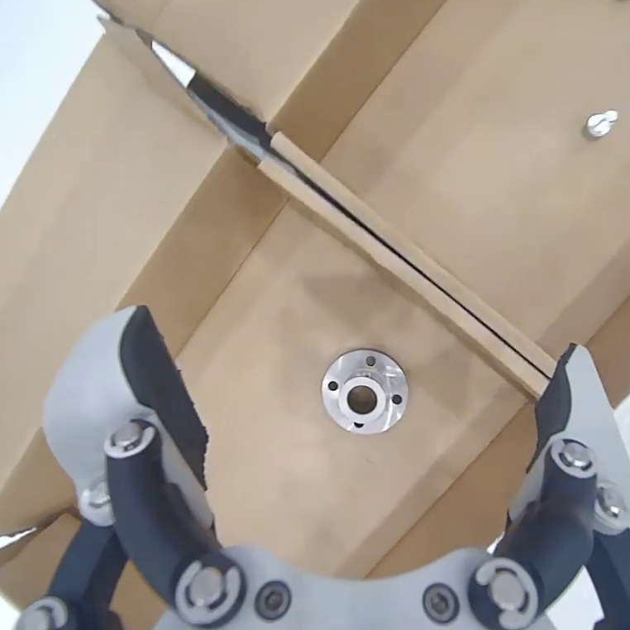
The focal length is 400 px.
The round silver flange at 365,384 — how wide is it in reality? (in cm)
About 5.6 cm across.
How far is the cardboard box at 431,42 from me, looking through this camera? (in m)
I'd estimate 0.233 m.
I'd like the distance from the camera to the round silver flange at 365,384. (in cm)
That's 25.1 cm.
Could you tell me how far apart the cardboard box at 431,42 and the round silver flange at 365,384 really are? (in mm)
It comes to 213 mm.
